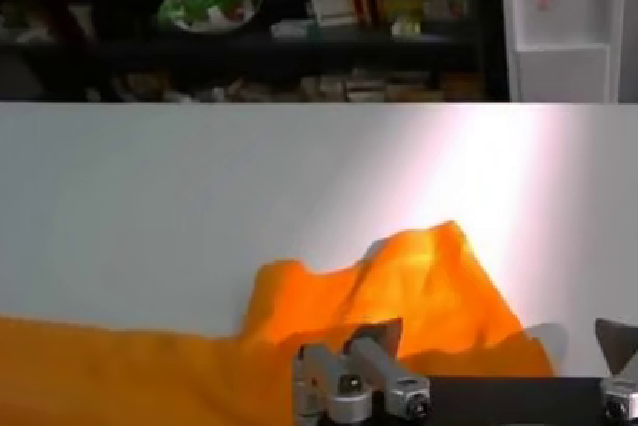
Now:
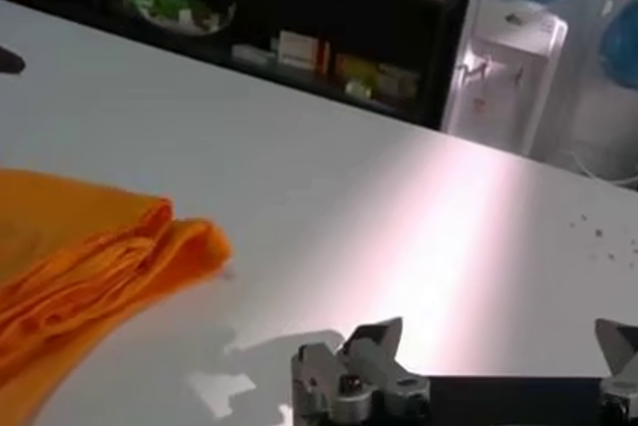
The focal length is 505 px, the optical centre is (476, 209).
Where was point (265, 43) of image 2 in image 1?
[302, 11]
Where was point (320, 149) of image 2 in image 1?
[241, 213]
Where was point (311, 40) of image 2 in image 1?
out of view
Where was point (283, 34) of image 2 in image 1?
out of view
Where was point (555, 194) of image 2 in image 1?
out of view
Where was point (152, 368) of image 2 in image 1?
out of view
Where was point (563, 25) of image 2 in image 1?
out of view
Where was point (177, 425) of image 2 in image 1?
out of view
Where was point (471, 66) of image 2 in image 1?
out of view
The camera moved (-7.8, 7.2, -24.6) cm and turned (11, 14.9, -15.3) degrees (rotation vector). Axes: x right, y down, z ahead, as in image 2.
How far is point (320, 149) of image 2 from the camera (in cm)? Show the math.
Same point in image 1: (241, 213)
Lens distortion: small
Corrected for the turn = (241, 213) rotated by (-11, -14.9, 15.3) degrees = (48, 226)
Parallax in x = 48 - 320 = -272 px
Pixels from centre = 48 - 476 = -428 px
Depth = (focal length * move right - pixels from centre * move ahead) / parallax = (505 * (-7.8) - (-428) * (-24.6)) / (-272) = (-3939 - 10528.8) / (-272) = -14467.8 / (-272) = 53.2 cm
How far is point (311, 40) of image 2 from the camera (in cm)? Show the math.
Same point in image 1: out of view, so can't triangulate
Depth: about 182.1 cm
